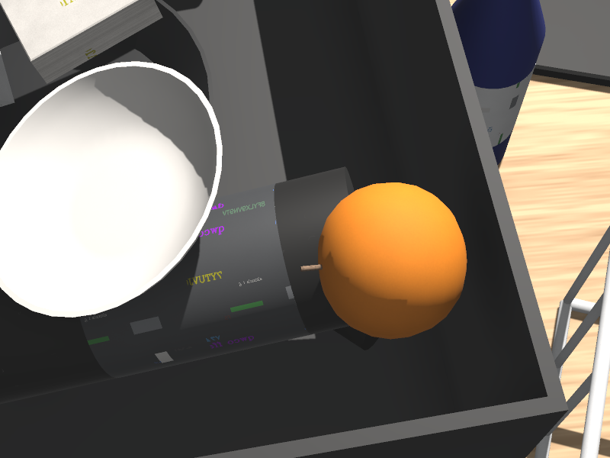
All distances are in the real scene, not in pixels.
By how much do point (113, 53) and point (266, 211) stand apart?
0.936ft

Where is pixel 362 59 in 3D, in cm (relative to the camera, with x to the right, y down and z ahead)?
(4.4, -13.0, 74.2)

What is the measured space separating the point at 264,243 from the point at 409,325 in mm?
102

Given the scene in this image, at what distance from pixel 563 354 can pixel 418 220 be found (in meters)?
0.22

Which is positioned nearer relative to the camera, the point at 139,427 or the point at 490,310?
the point at 490,310

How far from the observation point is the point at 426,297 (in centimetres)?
43.7

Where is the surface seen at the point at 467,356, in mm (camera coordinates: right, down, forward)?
(93, 73, 557)

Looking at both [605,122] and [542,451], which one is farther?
[605,122]

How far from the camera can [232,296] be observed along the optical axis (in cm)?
51.3

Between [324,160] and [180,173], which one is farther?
[324,160]

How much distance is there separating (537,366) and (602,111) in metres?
0.36

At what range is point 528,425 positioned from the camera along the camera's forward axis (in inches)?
16.50

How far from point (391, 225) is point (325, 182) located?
9.7 centimetres

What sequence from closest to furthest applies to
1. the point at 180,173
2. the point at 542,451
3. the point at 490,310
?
the point at 490,310 → the point at 180,173 → the point at 542,451

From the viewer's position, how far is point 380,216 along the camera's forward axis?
0.44 meters

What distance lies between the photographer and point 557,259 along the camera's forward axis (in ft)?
2.20

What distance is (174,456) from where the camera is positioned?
0.61 m

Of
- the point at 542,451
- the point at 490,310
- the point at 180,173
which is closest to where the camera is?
the point at 490,310

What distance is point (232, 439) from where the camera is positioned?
0.62 meters

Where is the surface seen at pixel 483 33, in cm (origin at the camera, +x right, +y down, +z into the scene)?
(10.4, -11.3, 56.2)

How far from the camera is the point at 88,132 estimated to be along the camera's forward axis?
55.2 centimetres

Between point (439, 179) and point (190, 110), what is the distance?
0.15 m

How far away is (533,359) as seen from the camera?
1.378 feet
